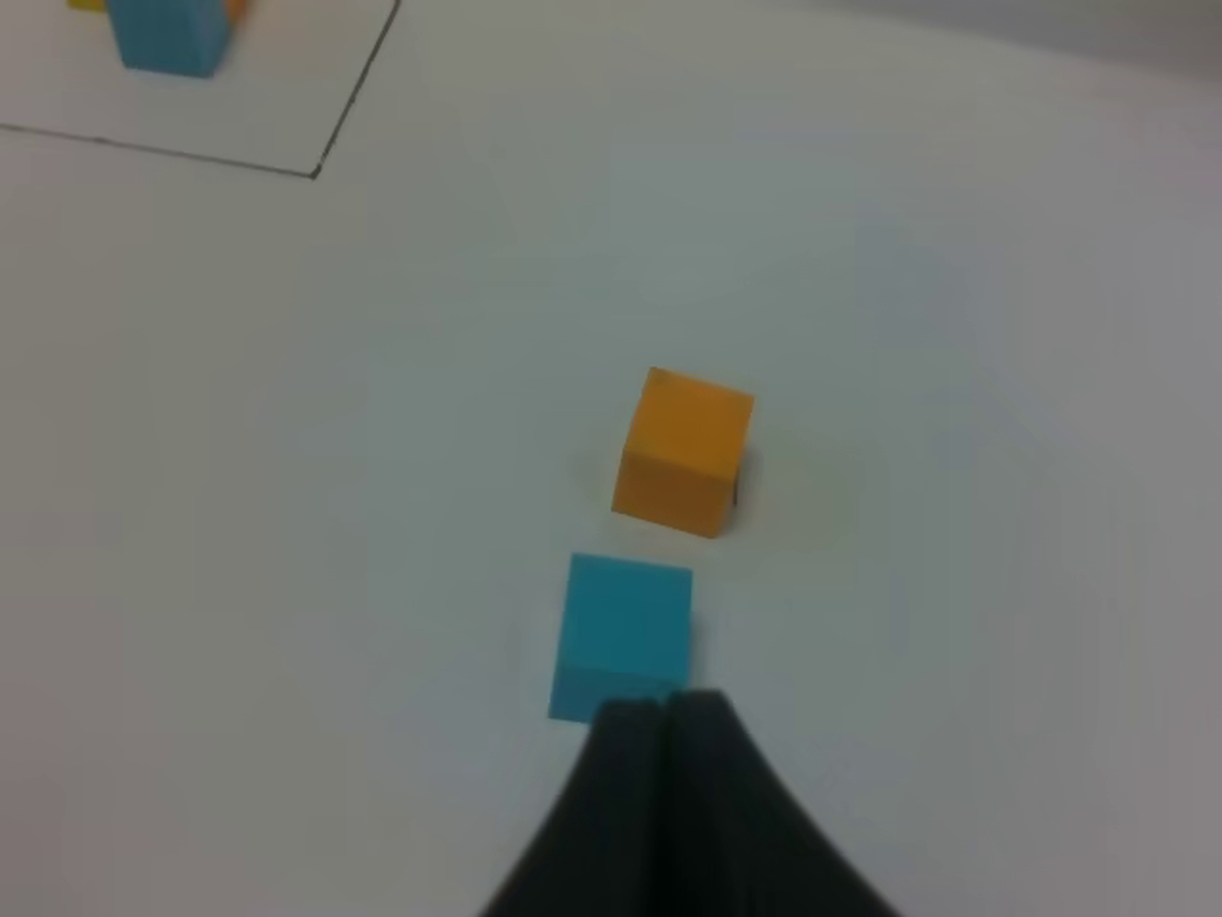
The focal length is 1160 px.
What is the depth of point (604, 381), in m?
0.467
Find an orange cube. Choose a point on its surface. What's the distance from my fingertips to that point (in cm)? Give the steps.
Where the fingertips would meet: at (639, 750), depth: about 12.0 cm
Orange cube: at (684, 447), depth: about 40.2 cm
Forward = object depth - fingertip depth = 40.2 - 12.0 = 28.2 cm
Right of the fingertips: about 2.1 cm
Down from the fingertips: about -3.4 cm
Total distance = sqrt(forward^2 + right^2 + down^2) = sqrt(28.2^2 + 2.1^2 + (-3.4)^2) = 28.5 cm
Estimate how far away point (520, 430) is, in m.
0.446
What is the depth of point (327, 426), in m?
0.435
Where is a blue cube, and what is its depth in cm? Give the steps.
Position in the image: (625, 635)
Edge pixels: (562, 635), (688, 653)
Apparent size = sqrt((688 - 562)^2 + (653 - 635)^2) = 127 px
Physical size: about 3.9 cm
Depth = focal length * physical size / apparent size = 1160 * 3.9 / 127 = 35.6 cm
